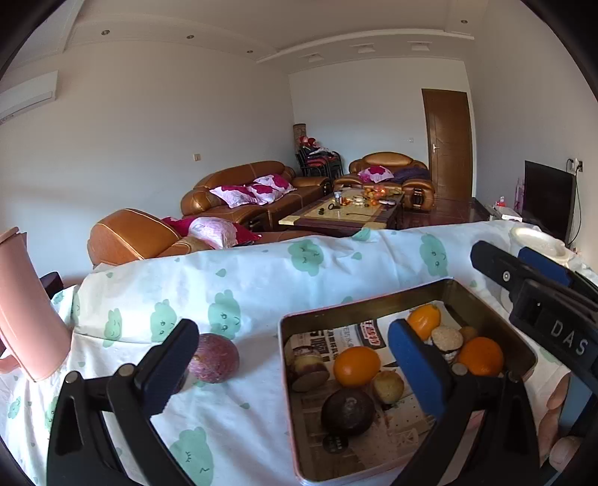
* **far object the round purple passion fruit at x=215, y=359 vs the spot at pixel x=187, y=205:** The spot at pixel x=187, y=205
* **far object the spot at pixel x=449, y=273 vs the small tan fruit at x=389, y=387:** The spot at pixel x=449, y=273
* **far object the spot at pixel x=406, y=108 vs the dark purple passion fruit at x=348, y=411:** The spot at pixel x=406, y=108
* **far object the spot at pixel x=215, y=167 vs the spot at pixel x=353, y=115:** The spot at pixel x=353, y=115
* **far object the spot at pixel x=265, y=172 vs the spot at pixel x=238, y=444:** The spot at pixel x=265, y=172
* **Distance (the round purple passion fruit at x=215, y=359, the small tan fruit at x=389, y=387):** 0.14 m
